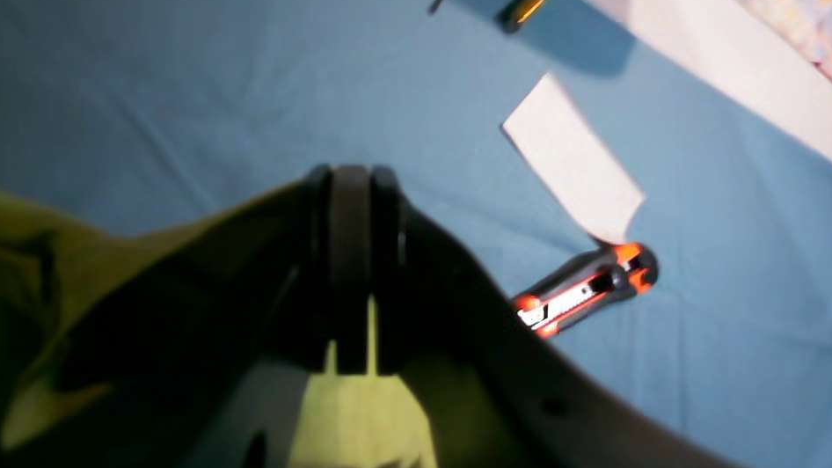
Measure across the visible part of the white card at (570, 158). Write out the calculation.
Physical size ~ 13.9 cm
Opposite edges: (525, 99), (626, 231)
Apparent size = sqrt((626 - 525)**2 + (231 - 99)**2) = 166 px
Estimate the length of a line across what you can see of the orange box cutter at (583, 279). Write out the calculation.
Physical size ~ 4.0 cm
Opposite edges: (573, 257), (597, 309)
Apparent size = sqrt((597 - 573)**2 + (309 - 257)**2) = 57 px
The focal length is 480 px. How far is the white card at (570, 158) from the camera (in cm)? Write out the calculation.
Depth = focal length * physical size / apparent size = 480 * 13.9 / 166 = 40.2 cm
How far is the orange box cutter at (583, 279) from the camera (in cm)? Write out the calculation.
Depth = focal length * physical size / apparent size = 480 * 4.0 / 57 = 33.7 cm
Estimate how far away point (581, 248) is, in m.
0.368
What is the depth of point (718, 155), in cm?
48.7
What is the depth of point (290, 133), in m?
0.278
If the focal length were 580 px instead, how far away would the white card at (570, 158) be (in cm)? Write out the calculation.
Depth = focal length * physical size / apparent size = 580 * 13.9 / 166 = 48.6 cm
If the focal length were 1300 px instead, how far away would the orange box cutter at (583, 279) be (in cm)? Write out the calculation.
Depth = focal length * physical size / apparent size = 1300 * 4.0 / 57 = 91.2 cm
